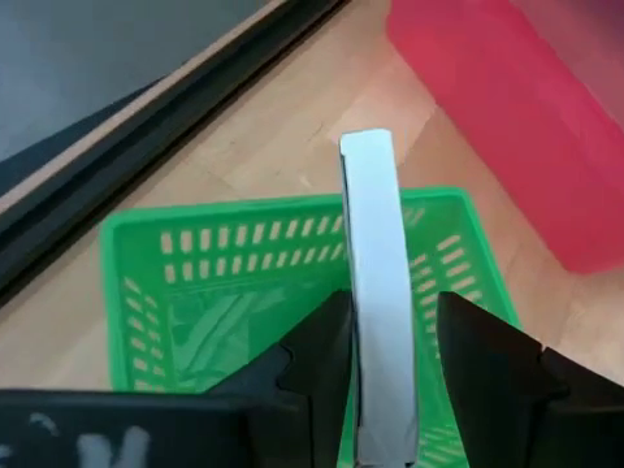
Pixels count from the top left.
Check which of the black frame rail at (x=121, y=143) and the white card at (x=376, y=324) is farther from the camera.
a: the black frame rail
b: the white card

a

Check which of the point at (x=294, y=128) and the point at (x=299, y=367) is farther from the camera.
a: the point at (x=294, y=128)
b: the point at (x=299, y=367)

a

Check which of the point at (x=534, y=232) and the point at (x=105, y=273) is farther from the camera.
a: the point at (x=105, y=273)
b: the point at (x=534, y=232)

b

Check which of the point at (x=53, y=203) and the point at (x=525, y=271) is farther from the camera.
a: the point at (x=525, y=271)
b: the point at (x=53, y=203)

a

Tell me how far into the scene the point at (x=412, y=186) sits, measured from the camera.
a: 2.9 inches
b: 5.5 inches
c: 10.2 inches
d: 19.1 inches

c

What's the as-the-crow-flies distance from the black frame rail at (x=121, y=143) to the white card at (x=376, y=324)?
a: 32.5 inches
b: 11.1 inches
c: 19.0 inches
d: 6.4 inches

d

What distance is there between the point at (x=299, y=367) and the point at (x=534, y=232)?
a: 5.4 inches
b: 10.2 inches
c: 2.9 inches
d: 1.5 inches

b

